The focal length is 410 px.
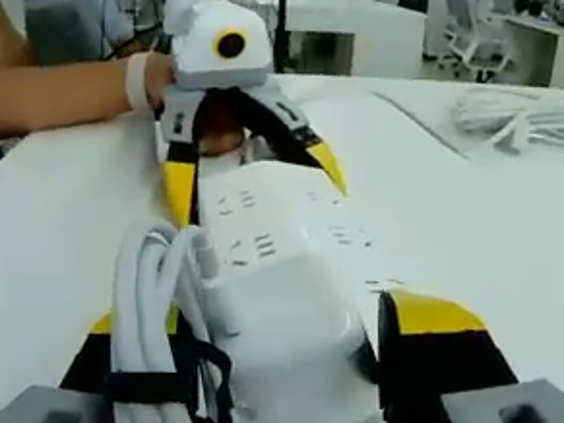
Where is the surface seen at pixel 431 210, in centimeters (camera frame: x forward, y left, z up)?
(29.6, -11.2, -0.2)

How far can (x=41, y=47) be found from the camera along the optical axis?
37.73 inches

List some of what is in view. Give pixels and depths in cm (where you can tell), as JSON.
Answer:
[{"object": "charger", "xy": [285, 309]}, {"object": "strip", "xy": [270, 214], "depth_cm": 22.8}]

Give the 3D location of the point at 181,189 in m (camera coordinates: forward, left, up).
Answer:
(0.262, 0.066, 0.013)

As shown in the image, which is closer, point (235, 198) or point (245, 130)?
point (235, 198)

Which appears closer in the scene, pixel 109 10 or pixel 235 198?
pixel 235 198

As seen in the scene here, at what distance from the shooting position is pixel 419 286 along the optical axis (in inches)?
8.89

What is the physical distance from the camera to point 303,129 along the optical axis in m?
0.316

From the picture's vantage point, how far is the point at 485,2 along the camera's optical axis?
314.2 cm

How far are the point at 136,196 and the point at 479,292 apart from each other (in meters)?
0.243

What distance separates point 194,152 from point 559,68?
9.866ft

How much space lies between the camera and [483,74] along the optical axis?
303.9 centimetres

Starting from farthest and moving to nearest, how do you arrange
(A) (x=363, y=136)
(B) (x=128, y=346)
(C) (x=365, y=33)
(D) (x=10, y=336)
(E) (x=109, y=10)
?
(C) (x=365, y=33), (E) (x=109, y=10), (A) (x=363, y=136), (D) (x=10, y=336), (B) (x=128, y=346)

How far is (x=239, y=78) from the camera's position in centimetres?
31.5

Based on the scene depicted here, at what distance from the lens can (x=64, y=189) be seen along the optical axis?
0.295 metres

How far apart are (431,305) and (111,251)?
0.651 feet

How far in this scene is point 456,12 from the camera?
10.758ft

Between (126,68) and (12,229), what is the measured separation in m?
0.221
